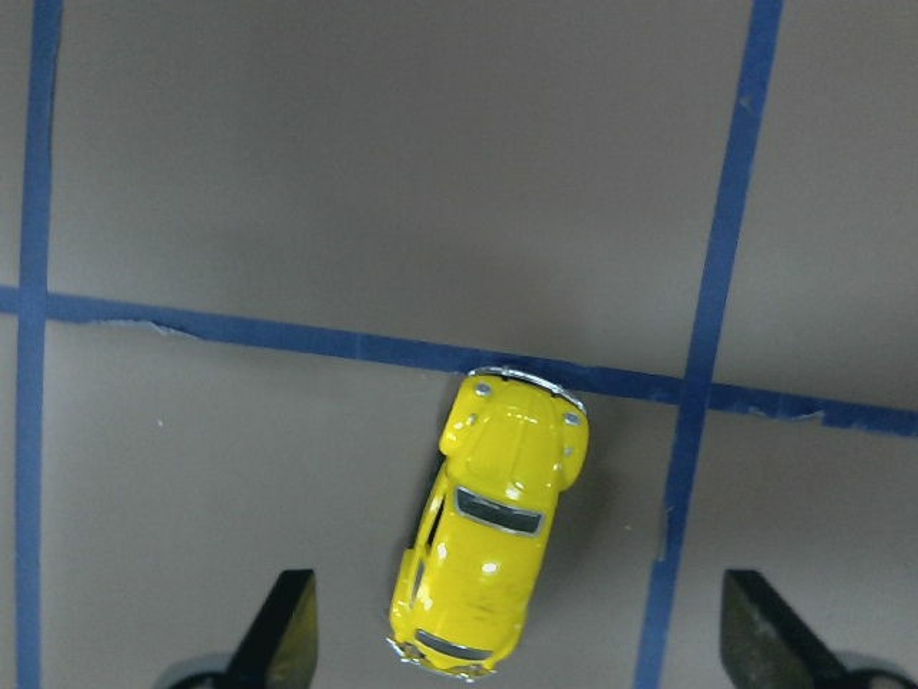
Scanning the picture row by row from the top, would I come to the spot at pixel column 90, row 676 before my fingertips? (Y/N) N.
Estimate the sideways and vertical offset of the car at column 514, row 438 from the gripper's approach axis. Go 0.3 centimetres right and 2.4 centimetres up.
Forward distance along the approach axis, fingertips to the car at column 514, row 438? I'd say 4.7 centimetres.
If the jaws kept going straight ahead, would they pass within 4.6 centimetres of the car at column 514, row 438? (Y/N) Y
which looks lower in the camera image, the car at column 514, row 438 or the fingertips In the camera image, the fingertips appear lower than the car at column 514, row 438.
